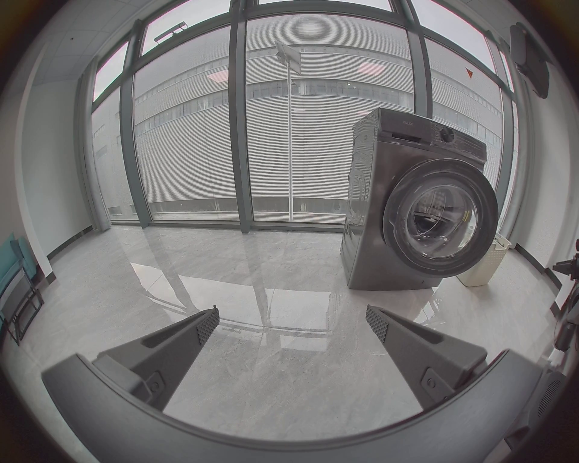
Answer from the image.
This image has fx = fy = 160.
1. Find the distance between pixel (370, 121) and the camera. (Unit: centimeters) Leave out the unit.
48.0
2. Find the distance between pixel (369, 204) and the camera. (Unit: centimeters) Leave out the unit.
55.0
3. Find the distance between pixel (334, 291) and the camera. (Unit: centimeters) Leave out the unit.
78.2
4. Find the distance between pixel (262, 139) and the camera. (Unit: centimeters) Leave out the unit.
114.2
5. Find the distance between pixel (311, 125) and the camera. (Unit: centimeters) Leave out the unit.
105.6
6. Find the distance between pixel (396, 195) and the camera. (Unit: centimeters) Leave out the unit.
49.5
